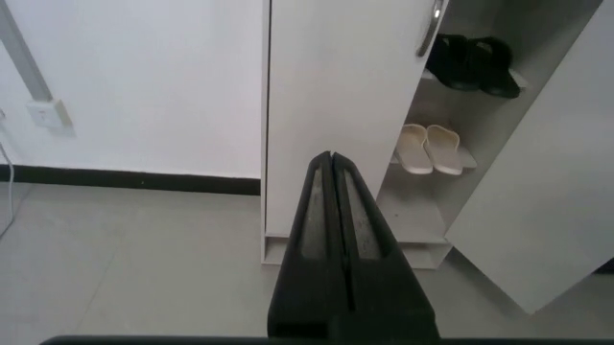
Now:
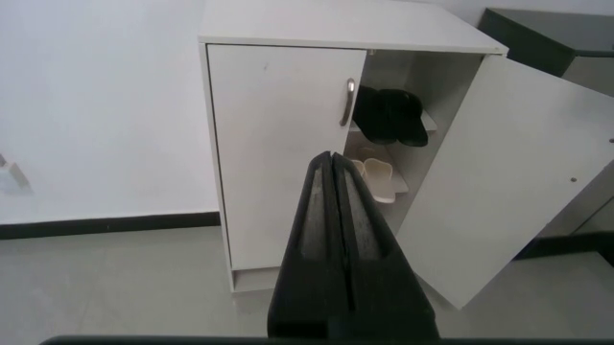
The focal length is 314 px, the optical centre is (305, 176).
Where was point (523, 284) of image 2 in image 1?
[605, 303]
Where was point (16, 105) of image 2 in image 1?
[68, 33]
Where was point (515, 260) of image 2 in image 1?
[594, 274]
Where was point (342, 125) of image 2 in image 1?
[418, 55]
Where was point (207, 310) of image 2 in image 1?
[234, 278]
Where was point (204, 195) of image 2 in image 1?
[244, 158]
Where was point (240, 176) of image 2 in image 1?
[291, 110]
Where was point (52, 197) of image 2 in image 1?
[92, 143]
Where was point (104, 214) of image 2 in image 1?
[140, 167]
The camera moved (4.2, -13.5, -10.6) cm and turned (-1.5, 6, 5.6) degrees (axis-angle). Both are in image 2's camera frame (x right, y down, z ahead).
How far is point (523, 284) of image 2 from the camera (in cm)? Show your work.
Same point in image 1: (605, 303)
Lens distortion: too large to triangulate
Depth ≈ 125.4 cm
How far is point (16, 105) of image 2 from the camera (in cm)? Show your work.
Same point in image 1: (68, 33)
Lens distortion: small
Without the rotation = (68, 33) rotated by (1.5, -6, -5.6) degrees = (-7, 37)
Parallax in y = 37 − 105 = -68 px
Pixels from centre = 37 − 176 = -139 px
Depth = (focal length × move down − pixels from centre × move ahead) / parallax = (314 × (-13.5) − (-139) × (-10.6)) / (-68) = (-4239 − 1473.4) / (-68) = -5712.4 / (-68) = 84.0 cm
